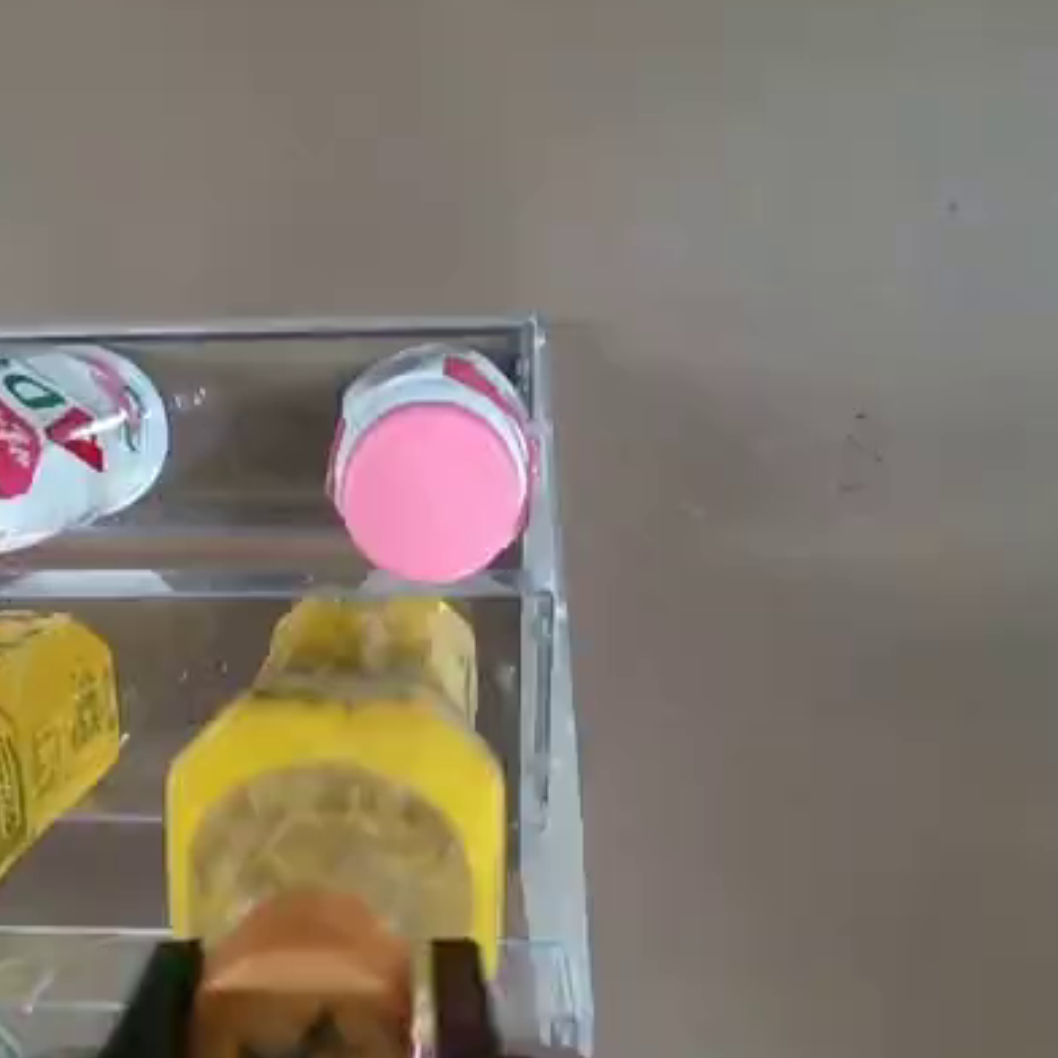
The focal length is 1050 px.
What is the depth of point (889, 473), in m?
0.414
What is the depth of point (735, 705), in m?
0.442
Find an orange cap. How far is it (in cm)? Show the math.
Position in the image: (303, 1016)
Edge pixels: (195, 1022), (408, 1022)
Size in pixels = 408 - 195 = 213 px
True size ~ 2.7 cm
Distance = focal length * true size / size in pixels = 1050 * 2.7 / 213 = 13.3 cm
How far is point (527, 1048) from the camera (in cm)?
11.8
